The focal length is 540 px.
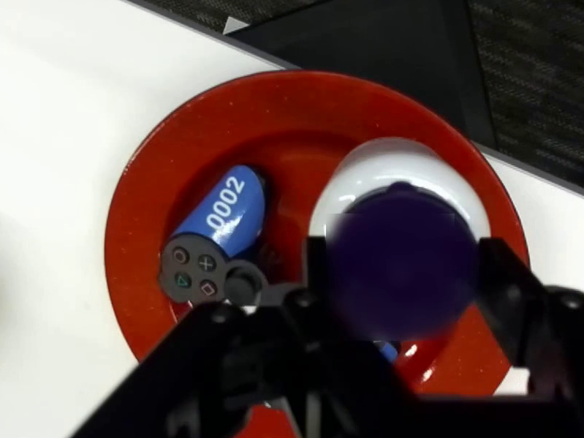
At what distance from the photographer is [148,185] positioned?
32.8 cm

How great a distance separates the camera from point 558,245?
31.0 centimetres

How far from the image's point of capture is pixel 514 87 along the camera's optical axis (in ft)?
3.283

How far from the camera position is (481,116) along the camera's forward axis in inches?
39.42

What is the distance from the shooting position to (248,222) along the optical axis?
307mm

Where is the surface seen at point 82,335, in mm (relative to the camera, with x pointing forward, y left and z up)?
(401, 153, -86)

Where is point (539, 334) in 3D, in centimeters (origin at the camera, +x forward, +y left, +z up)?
(12.3, -5.7, -2.7)

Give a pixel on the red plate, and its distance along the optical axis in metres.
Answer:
(137, 235), 0.340 metres

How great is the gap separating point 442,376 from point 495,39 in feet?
2.723

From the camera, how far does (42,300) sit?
398mm

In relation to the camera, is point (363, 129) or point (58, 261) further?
point (58, 261)

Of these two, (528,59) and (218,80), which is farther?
(528,59)

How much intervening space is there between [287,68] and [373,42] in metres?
0.738

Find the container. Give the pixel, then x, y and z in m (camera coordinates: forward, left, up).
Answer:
[400,155], at (0.182, -0.037, 0.022)

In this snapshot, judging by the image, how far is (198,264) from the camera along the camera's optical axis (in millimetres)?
307

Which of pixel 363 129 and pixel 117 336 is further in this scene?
pixel 117 336

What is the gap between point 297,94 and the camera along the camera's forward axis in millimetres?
294

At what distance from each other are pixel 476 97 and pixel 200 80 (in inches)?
31.34

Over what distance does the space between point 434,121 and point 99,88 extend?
0.205m
